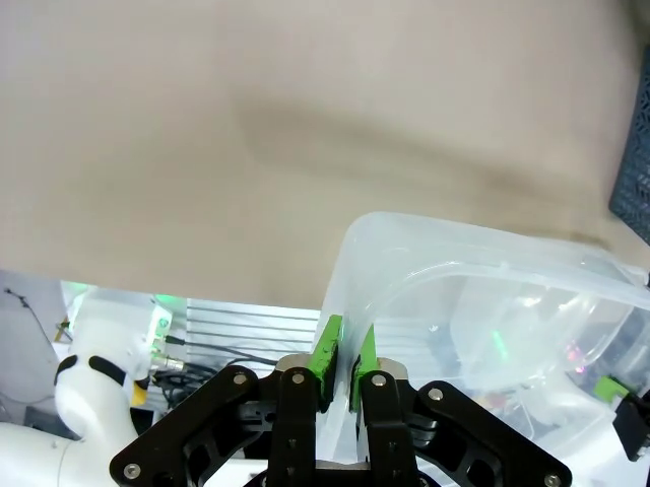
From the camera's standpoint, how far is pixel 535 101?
353 mm

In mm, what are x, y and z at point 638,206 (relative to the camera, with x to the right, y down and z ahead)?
(440, -60, 380)

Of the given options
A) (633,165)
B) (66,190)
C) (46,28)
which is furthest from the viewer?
(633,165)

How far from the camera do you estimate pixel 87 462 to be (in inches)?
12.18

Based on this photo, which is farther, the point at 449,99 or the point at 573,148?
the point at 573,148

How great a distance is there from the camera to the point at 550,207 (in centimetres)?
43.6

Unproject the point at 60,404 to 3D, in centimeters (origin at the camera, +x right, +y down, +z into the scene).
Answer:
(-34.4, 20.2, 36.0)

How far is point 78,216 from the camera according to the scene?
13.61 inches

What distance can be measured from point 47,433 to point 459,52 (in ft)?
2.09

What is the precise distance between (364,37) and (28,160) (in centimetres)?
37.1

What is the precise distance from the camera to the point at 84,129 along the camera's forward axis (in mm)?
299

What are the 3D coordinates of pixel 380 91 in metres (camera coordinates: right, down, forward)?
(0.053, -0.151, 0.330)

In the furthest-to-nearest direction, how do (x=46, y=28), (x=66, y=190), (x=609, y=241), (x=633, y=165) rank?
(x=609, y=241) > (x=633, y=165) > (x=66, y=190) > (x=46, y=28)

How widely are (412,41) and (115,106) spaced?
291 mm

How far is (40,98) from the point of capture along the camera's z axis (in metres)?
0.27

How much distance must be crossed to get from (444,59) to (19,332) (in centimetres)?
219.3

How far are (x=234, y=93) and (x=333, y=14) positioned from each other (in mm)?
117

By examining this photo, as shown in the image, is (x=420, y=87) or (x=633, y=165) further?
(x=633, y=165)

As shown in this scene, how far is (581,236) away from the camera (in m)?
0.48

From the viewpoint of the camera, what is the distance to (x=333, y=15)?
285mm

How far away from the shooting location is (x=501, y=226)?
1.444 ft

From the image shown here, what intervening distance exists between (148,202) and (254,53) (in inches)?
7.28
